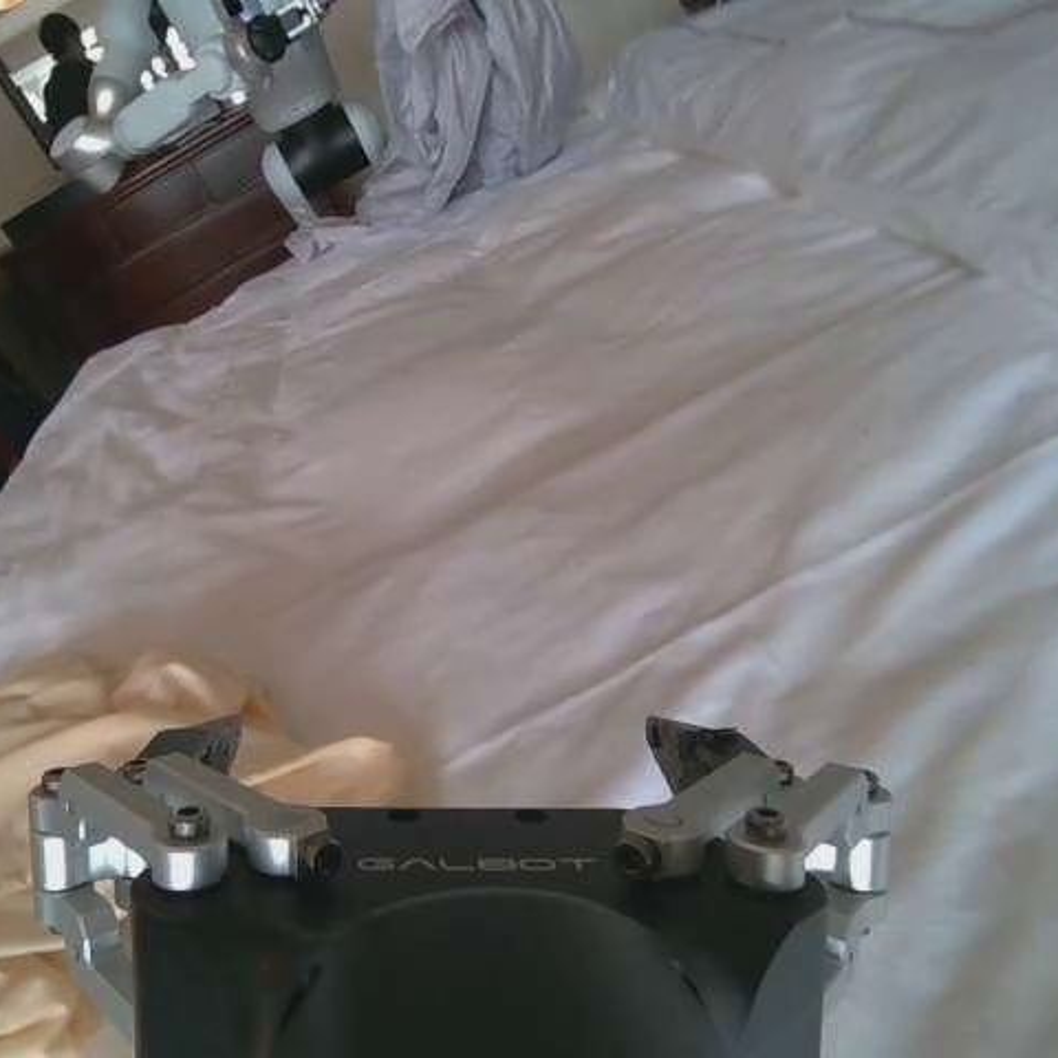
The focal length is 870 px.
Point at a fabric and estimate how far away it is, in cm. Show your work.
Location: (481, 78)
Edges: (389, 112), (574, 112)
Size in pixels = 574 − 389 = 185 px
Actual size ≈ 27.8 cm
Depth = focal length × actual size ÷ size in pixels = 870 × 27.8 ÷ 185 = 130.7 cm
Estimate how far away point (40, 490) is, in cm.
114.7
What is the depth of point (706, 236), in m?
0.733
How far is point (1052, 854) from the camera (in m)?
0.263
